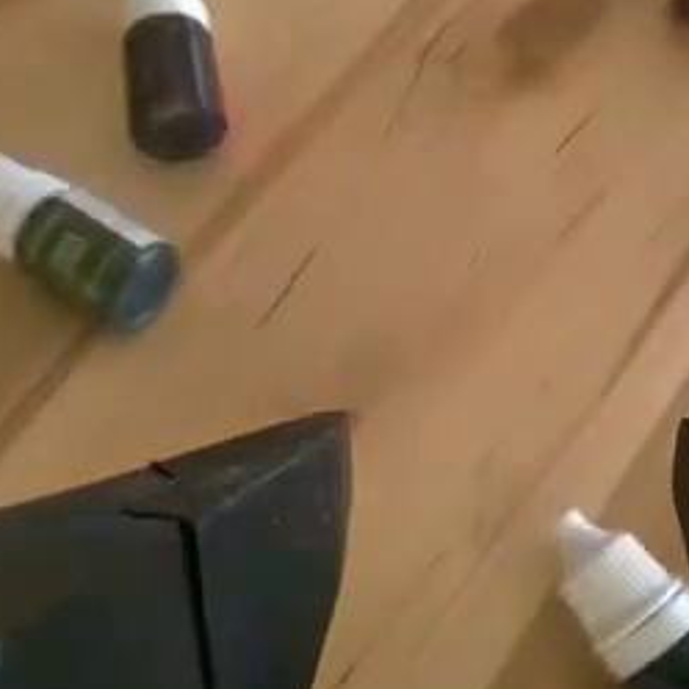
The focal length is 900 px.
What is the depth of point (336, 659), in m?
0.148
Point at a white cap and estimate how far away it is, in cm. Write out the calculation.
Position in the image: (635, 604)
Endpoints: (560, 523), (666, 650)
Size in the image = √((666 - 560)² + (650 - 523)²) = 165 px
True size ≈ 2.8 cm
Distance from the camera = focal length · true size / size in the image = 900 · 2.8 / 165 = 15.3 cm
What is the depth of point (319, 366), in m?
0.169
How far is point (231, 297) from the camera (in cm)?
17.5
